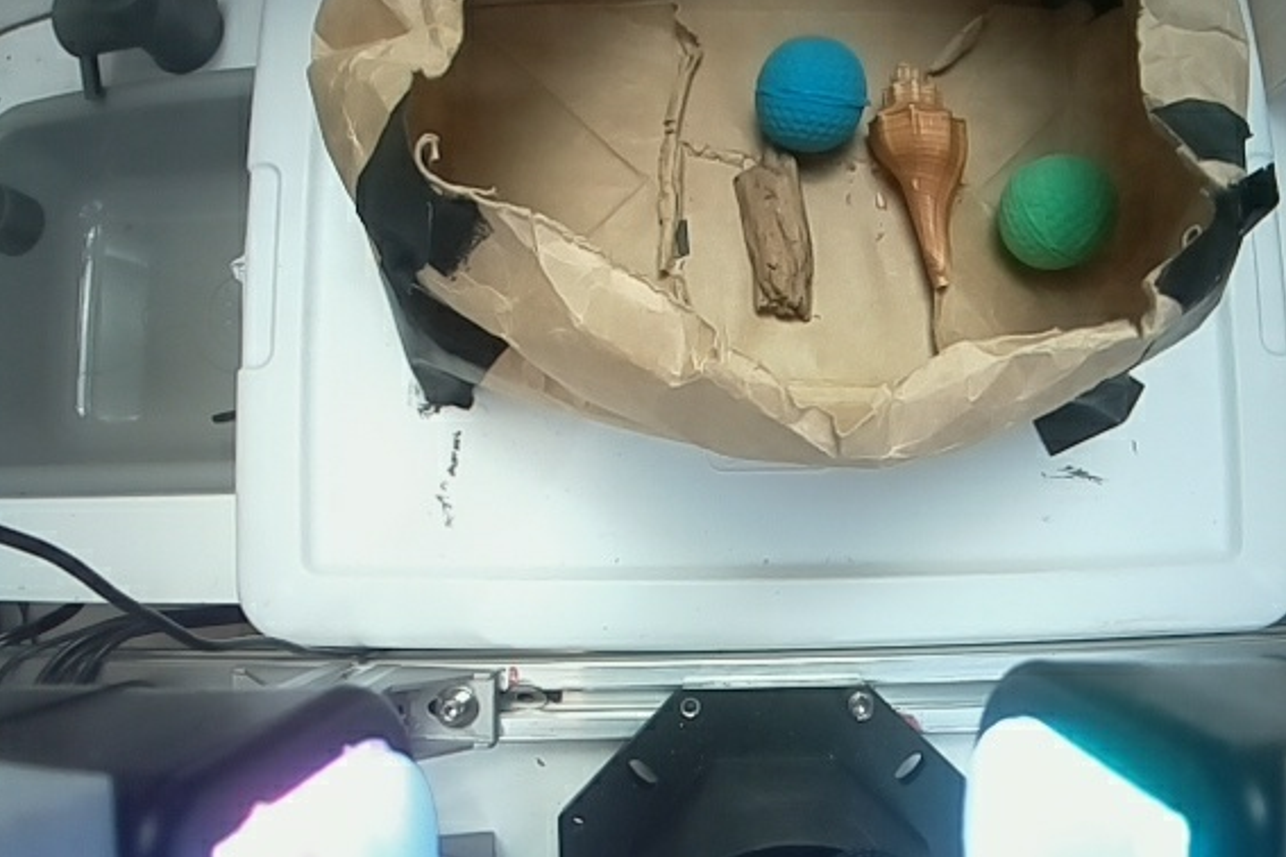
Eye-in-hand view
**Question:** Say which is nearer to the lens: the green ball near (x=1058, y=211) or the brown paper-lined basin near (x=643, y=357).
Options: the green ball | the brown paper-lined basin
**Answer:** the brown paper-lined basin

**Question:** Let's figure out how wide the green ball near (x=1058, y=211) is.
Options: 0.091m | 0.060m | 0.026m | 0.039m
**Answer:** 0.039m

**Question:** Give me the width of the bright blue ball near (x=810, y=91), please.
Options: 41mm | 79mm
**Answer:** 41mm

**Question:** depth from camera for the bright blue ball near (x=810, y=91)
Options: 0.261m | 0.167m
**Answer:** 0.261m

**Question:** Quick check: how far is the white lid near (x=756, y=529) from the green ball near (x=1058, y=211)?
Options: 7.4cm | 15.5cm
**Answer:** 15.5cm

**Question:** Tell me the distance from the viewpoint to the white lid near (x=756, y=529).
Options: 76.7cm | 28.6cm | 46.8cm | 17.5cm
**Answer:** 28.6cm

